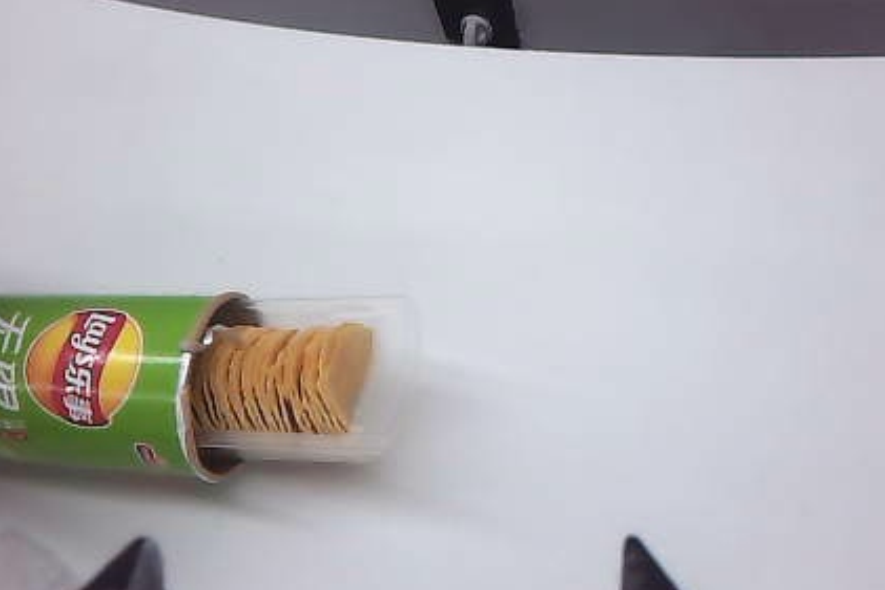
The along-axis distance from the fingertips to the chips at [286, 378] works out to 18cm.
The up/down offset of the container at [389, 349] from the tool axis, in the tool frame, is 19cm down.
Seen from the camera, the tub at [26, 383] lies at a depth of 34cm.
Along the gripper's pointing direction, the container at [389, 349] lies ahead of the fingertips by 24cm.
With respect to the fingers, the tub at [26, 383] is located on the left.
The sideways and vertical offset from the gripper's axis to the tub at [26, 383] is 15cm left and 16cm down.
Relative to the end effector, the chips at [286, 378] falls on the left.
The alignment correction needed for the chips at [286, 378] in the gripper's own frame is 6cm left and 15cm down.
